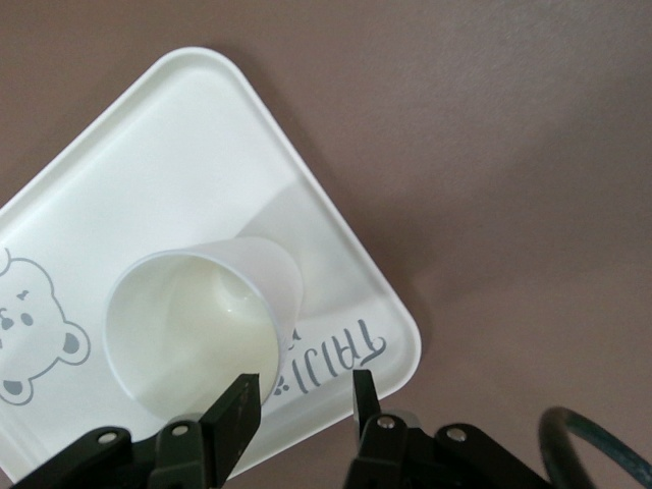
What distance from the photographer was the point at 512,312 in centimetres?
21.7

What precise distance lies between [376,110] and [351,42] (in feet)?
0.119

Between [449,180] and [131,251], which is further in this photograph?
[131,251]

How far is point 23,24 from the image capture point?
0.225 meters

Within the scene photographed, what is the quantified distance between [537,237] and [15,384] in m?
0.356

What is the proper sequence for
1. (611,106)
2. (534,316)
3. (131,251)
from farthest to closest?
(131,251) → (534,316) → (611,106)

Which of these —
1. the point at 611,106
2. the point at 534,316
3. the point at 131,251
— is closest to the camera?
the point at 611,106

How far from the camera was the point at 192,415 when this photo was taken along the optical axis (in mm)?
166

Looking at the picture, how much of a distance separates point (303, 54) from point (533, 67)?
115mm

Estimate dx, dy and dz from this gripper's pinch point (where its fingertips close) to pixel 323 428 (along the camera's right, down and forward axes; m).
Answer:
(0.008, 0.049, 0.070)

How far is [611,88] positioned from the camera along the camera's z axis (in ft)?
0.616

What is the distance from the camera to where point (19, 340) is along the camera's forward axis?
0.269 metres

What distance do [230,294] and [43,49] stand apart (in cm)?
17.9

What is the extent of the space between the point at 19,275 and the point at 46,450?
135 millimetres

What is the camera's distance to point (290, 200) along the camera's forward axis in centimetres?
22.1

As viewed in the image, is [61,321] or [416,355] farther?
[61,321]

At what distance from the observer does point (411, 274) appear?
22.2 centimetres

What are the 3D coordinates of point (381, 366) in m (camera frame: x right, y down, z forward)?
(0.031, 0.070, 0.230)

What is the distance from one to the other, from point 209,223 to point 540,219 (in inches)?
7.18

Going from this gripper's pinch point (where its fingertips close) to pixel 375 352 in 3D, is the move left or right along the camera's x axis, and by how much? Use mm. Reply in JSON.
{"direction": "right", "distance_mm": 38}

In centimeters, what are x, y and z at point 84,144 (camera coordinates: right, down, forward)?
(-13.9, -5.8, 22.2)

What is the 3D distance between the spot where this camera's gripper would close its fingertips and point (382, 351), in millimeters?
78

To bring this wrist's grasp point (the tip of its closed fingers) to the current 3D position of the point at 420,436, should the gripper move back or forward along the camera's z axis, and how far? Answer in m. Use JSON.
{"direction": "back", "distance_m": 0.047}

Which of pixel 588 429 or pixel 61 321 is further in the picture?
pixel 61 321

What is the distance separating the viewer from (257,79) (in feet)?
0.697

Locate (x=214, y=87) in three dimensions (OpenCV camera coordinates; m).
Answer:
(-0.062, -0.087, 0.214)

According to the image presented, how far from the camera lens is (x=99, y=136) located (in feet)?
0.731
